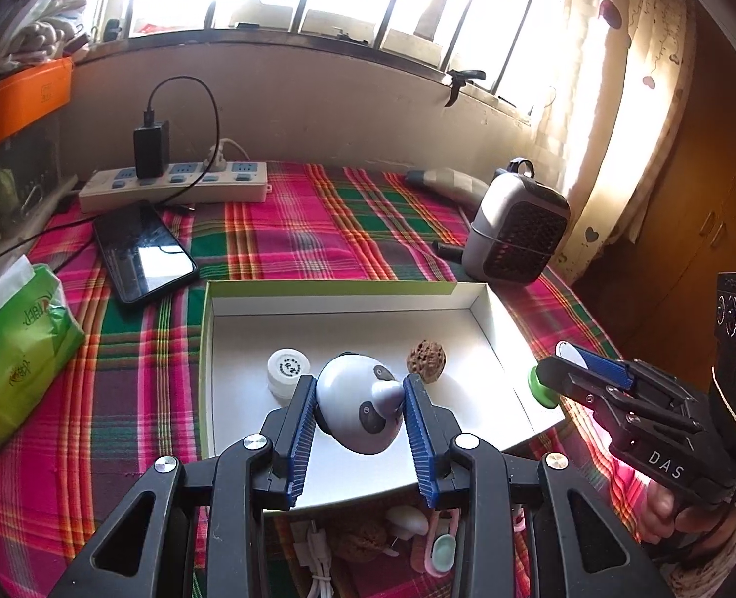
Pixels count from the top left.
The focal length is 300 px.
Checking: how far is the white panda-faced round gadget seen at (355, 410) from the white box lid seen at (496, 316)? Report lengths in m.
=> 0.202
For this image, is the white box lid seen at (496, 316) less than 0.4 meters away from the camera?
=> Yes.
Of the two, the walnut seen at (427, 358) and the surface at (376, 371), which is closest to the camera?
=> surface at (376, 371)
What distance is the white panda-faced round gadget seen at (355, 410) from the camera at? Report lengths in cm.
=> 10.4
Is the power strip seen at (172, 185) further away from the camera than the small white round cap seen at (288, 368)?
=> Yes.
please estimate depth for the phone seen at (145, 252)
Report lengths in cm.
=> 21.9
